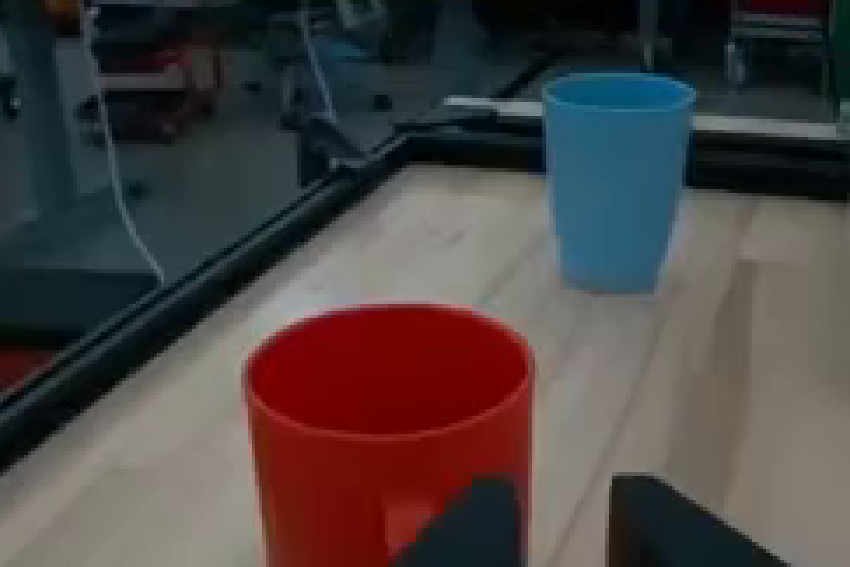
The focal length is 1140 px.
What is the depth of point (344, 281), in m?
0.63
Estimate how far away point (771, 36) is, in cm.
431.0
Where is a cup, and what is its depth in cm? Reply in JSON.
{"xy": [390, 386], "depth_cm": 37.9}
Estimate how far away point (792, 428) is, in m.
0.48
